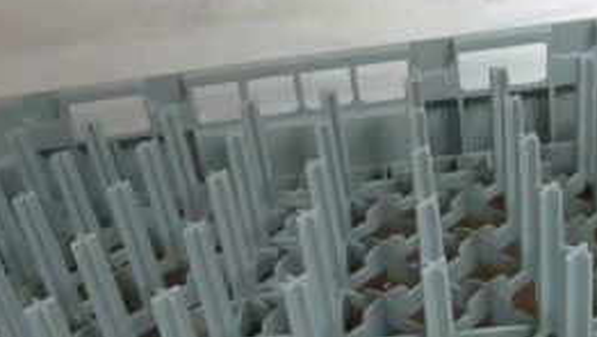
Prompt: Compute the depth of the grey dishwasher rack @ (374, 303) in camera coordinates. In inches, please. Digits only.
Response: 15.1

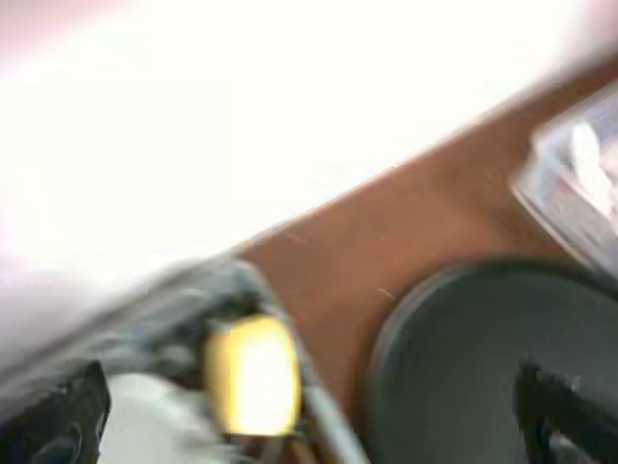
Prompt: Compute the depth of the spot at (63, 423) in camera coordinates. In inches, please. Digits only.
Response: 3.1

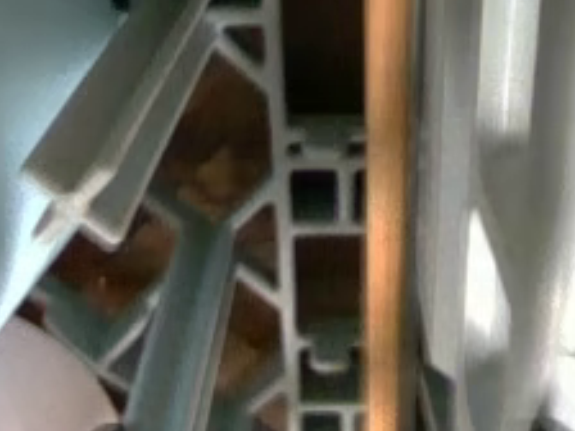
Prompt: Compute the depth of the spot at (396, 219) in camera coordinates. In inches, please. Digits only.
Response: 6.7

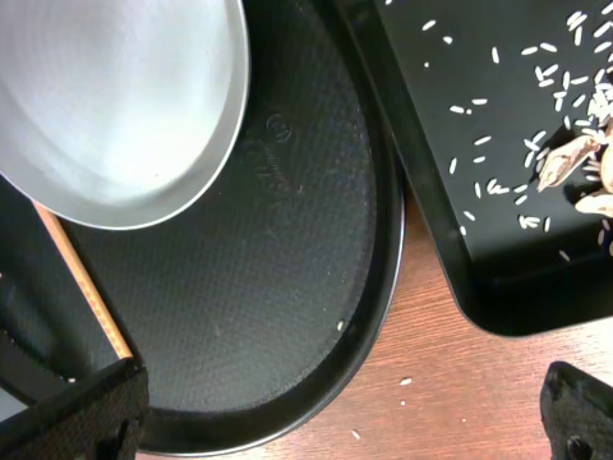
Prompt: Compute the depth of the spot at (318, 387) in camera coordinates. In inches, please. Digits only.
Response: 9.9

